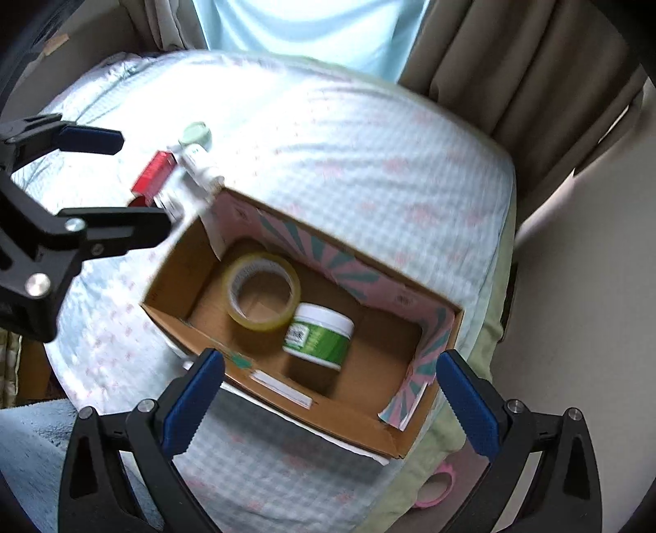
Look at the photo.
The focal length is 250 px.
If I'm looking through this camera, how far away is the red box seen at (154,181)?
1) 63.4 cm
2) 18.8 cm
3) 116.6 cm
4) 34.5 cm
4
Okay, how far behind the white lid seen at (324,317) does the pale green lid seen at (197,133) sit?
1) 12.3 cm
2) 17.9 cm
1
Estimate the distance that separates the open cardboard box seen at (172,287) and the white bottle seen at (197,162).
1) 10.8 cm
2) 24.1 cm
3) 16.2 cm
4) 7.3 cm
2
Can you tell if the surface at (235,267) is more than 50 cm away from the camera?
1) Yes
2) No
2
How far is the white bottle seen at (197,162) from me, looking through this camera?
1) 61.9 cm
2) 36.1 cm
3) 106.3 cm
2
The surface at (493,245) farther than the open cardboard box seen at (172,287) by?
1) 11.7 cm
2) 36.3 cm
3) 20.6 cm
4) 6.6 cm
1
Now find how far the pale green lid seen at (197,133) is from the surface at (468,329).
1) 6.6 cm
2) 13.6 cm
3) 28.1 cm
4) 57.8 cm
4
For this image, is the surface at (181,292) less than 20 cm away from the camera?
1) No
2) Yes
1
